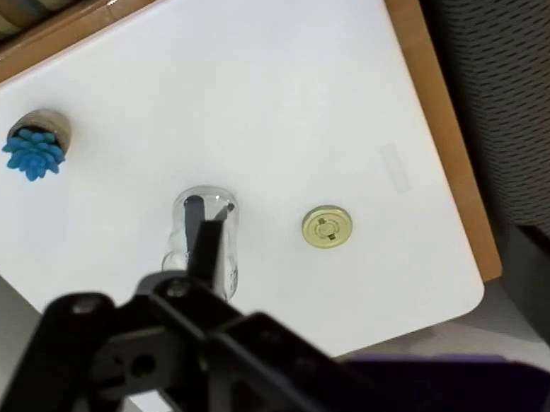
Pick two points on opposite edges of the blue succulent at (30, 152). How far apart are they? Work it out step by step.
Physical span ≈ 5.1 cm
Edge pixels: (8, 160), (58, 144)
Span in pixels = √((58 − 8)² + (160 − 144)²) = 52 px
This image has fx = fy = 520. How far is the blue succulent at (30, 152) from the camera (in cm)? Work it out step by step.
Distance from the camera = focal length × physical span / span in pixels = 520 × 5.1 / 52 = 51.0 cm
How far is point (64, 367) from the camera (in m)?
0.088
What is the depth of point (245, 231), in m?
0.697
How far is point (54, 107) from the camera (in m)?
0.589
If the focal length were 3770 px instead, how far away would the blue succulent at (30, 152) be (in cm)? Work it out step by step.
Distance from the camera = focal length × physical span / span in pixels = 3770 × 5.1 / 52 = 369.8 cm
